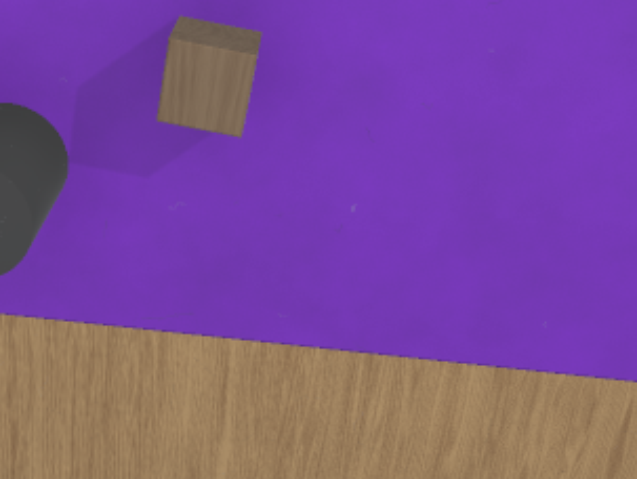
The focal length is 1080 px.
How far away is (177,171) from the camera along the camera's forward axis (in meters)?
0.434

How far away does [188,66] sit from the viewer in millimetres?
381

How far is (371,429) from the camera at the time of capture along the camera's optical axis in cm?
133.4

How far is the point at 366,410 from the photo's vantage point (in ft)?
4.336

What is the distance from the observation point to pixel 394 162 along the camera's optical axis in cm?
43.1

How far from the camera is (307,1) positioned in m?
0.402

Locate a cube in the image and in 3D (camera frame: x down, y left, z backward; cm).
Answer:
(209,76), at (-5.8, 3.9, -38.3)

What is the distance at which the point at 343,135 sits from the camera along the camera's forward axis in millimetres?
426
